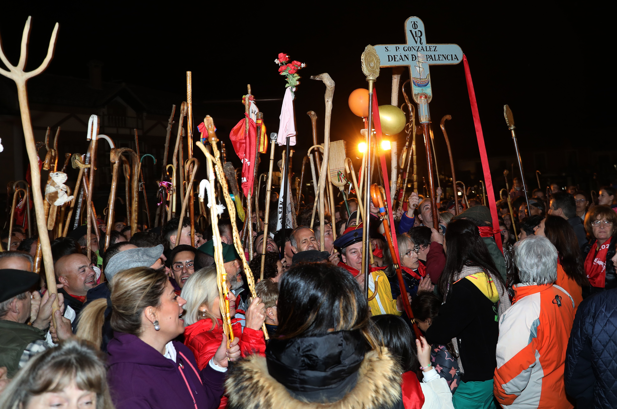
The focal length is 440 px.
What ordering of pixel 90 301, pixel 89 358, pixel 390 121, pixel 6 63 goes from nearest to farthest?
pixel 89 358, pixel 6 63, pixel 90 301, pixel 390 121

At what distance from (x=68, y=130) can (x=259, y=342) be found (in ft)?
78.2

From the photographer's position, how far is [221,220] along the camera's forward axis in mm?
6371

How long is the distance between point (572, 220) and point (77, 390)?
6.54m

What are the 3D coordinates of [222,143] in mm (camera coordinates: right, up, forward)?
(-1227, 861, 6203)

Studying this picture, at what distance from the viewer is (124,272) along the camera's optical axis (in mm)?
2178

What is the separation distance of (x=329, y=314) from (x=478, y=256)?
6.59ft

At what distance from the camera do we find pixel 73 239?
4746mm

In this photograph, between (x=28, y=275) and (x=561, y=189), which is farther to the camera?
(x=561, y=189)

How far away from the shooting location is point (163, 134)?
85.6 ft

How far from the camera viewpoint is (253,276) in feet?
12.7

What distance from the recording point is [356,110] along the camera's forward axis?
496cm

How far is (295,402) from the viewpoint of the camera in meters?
1.52

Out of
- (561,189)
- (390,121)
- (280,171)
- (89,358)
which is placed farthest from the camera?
(561,189)

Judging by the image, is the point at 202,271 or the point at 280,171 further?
the point at 280,171

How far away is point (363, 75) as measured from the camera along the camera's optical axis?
16.4 meters

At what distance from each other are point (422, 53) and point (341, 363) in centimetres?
382

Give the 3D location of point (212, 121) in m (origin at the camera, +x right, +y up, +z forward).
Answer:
(-0.55, 0.48, 2.52)

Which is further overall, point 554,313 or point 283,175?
point 283,175

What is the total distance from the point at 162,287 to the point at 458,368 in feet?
6.92

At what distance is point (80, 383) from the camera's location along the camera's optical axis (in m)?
1.48

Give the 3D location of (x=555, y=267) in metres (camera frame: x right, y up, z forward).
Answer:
(1.62, -0.41, 2.87)

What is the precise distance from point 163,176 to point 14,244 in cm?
235
